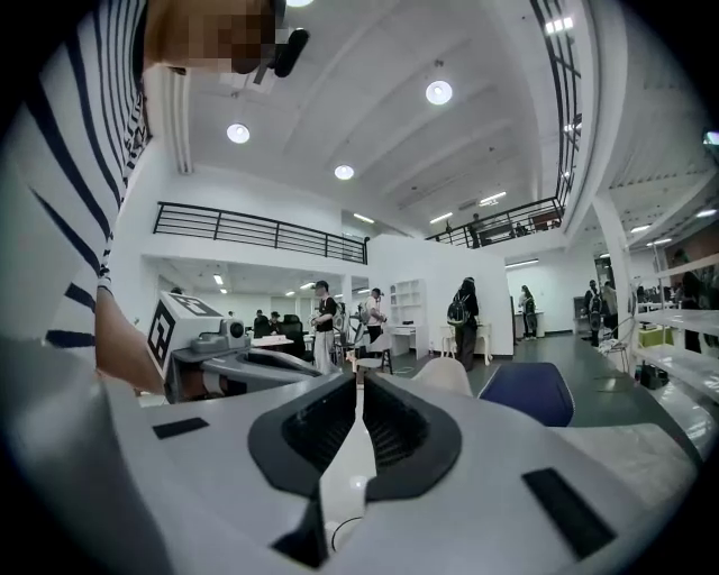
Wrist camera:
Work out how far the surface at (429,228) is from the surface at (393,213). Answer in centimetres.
approximately 248.4 centimetres
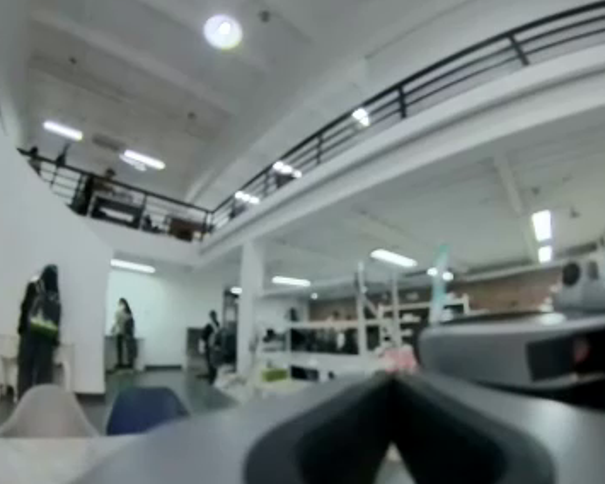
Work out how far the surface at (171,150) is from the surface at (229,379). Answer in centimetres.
approximately 701.8 centimetres
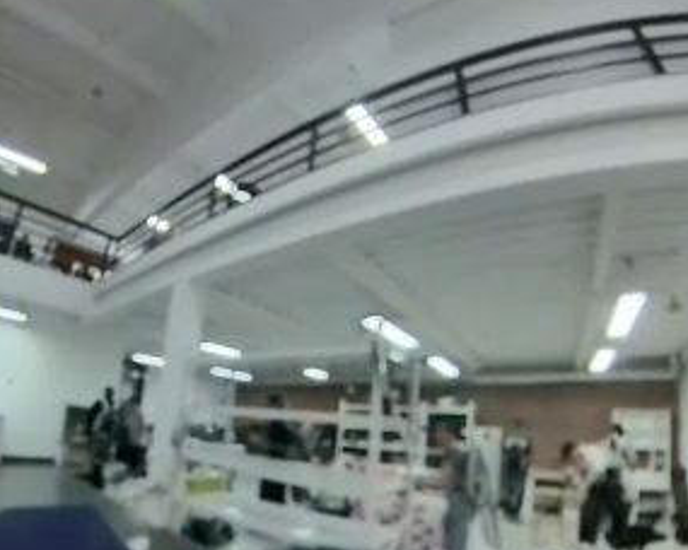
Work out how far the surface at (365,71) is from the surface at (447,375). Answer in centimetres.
approximately 504.0 centimetres
